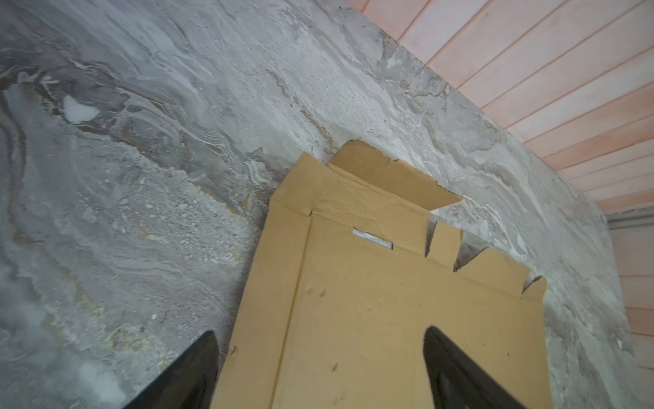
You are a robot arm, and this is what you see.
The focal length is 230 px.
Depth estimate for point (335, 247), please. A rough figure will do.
24 centimeters.
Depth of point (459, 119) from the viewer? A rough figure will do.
40 centimeters.
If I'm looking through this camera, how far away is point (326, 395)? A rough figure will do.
20 centimeters.
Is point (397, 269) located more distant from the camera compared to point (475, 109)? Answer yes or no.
No.
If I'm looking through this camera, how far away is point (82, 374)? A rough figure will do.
14 centimeters.
